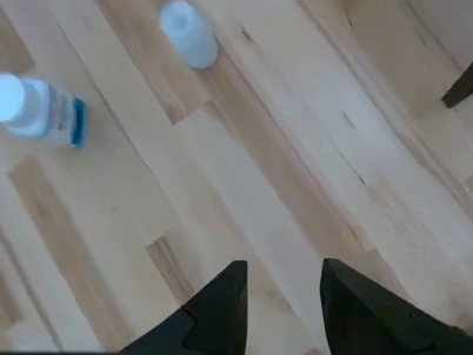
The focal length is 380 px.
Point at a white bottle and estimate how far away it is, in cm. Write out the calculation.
Pixel: (39, 111)
Opposite edges: (29, 136), (41, 80)
Size in pixels = √((41 - 29)² + (136 - 80)²) = 57 px
Real size ≈ 4.9 cm
Distance = focal length × real size / size in pixels = 380 × 4.9 / 57 = 32.7 cm
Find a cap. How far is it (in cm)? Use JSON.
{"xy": [11, 93], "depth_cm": 30.0}
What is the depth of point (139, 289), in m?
0.359
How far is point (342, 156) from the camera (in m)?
0.327
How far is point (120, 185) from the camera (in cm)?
36.8
